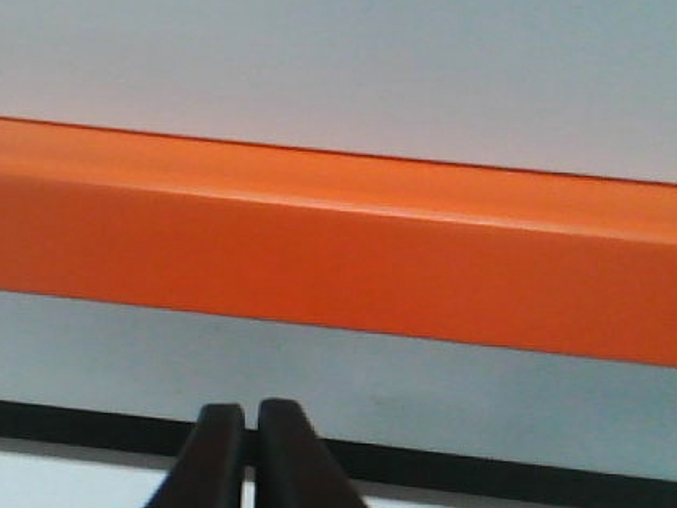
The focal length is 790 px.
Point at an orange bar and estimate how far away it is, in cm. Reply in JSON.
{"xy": [598, 268], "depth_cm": 13.1}
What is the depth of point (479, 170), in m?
0.143
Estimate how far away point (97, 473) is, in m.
0.174
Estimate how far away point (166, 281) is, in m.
0.139
